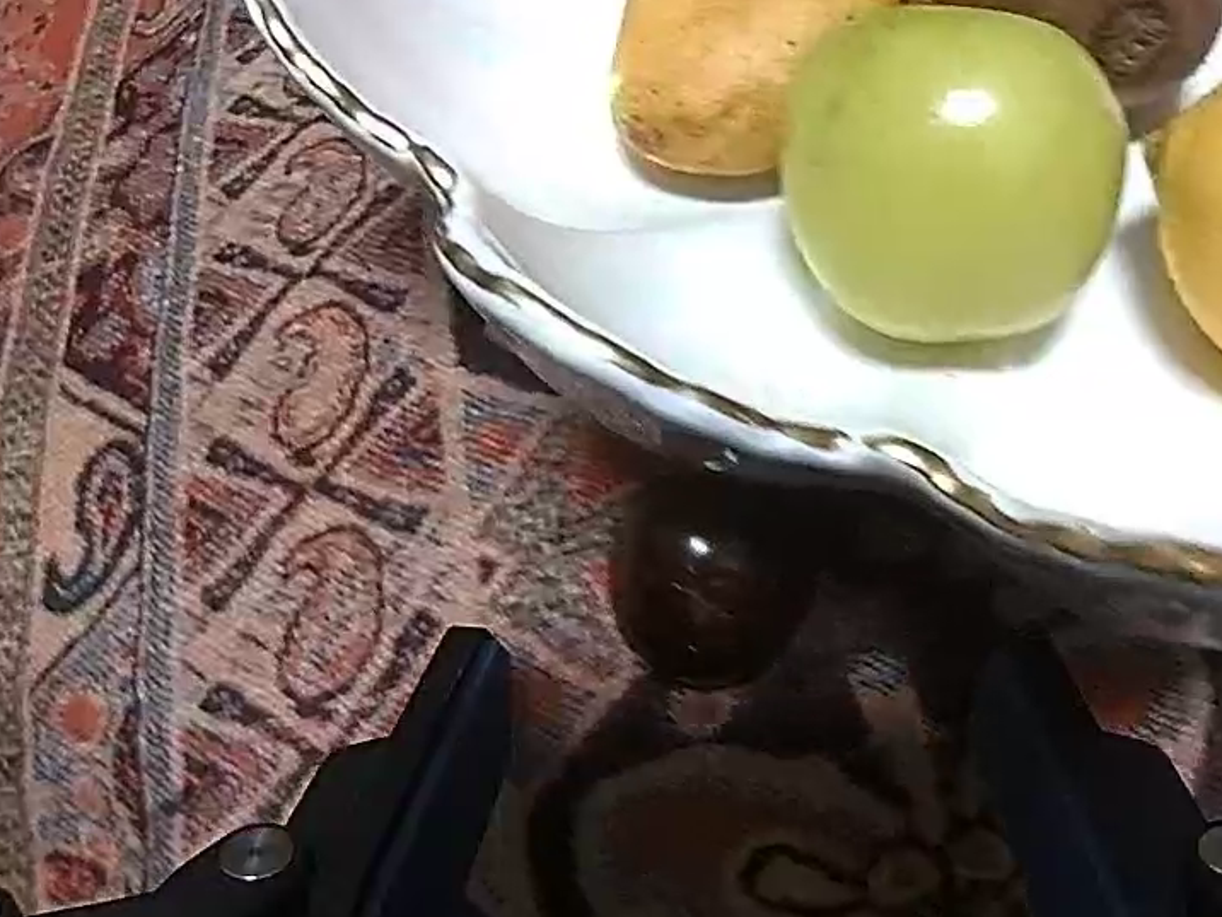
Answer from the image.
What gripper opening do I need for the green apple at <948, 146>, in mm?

around 44 mm

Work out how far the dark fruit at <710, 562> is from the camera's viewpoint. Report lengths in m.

around 0.123 m

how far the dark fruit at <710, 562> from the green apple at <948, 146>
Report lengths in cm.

around 5.7 cm

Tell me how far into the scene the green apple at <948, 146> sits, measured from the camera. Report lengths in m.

around 0.124 m

